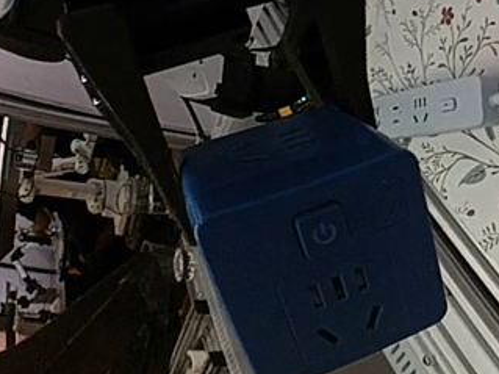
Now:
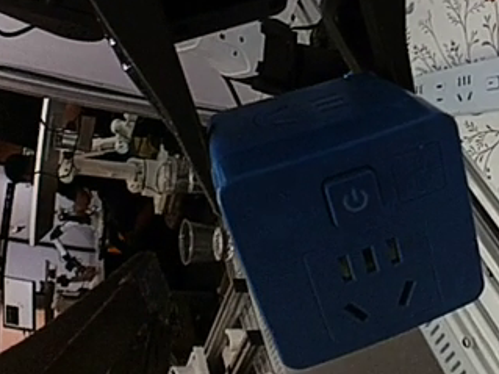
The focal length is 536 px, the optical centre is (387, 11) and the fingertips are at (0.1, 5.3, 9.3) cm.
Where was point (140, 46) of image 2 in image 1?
[111, 83]
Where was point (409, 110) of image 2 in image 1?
[372, 146]
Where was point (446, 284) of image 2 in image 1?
[411, 307]
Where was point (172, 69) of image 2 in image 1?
[143, 105]
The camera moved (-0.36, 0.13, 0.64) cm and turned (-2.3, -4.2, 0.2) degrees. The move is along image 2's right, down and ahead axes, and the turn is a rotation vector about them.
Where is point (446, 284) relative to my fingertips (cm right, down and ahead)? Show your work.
Match in image 1: (411, 307)
Lens distortion: too large to triangulate
Estimated depth ≈ 12.7 cm
Right of the camera ≈ 1.6 cm
Down from the camera ≈ 7.1 cm
From the fingertips = (right, down, depth) − fingertips = (1.6, 7.1, 12.7) − (0.1, 5.3, 9.3) = (1.5, 1.8, 3.4) cm
Is that point where the fingertips would close? no
